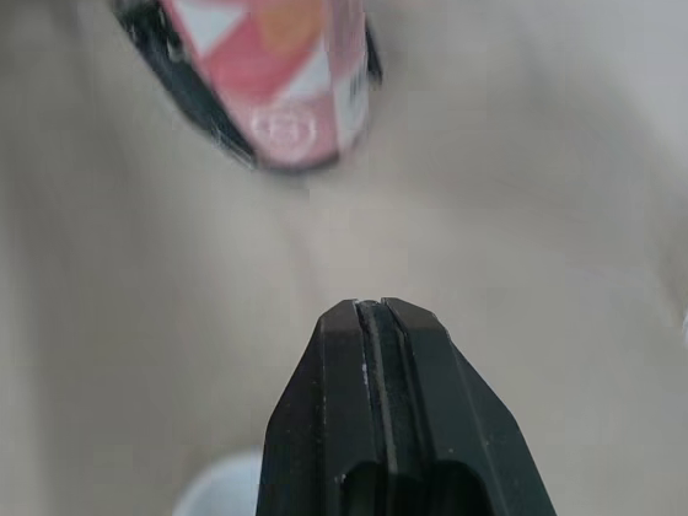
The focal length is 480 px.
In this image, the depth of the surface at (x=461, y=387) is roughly 66 millimetres.
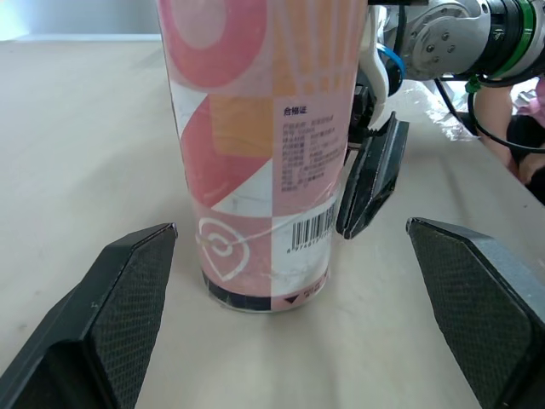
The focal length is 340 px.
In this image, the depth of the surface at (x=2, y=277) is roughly 155 millimetres.
